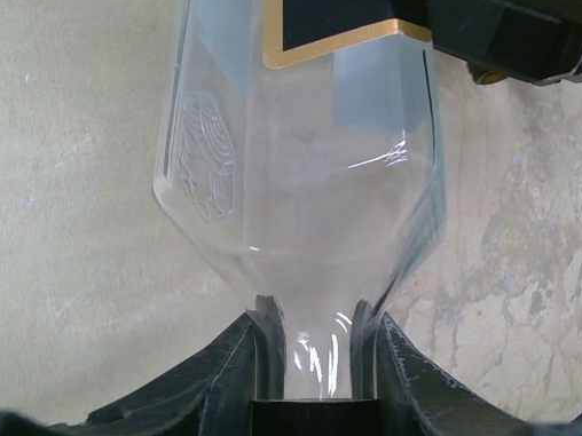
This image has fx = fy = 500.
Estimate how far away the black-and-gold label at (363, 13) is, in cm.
13.0
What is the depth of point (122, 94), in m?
0.249
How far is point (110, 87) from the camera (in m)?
0.246
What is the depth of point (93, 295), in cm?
22.4
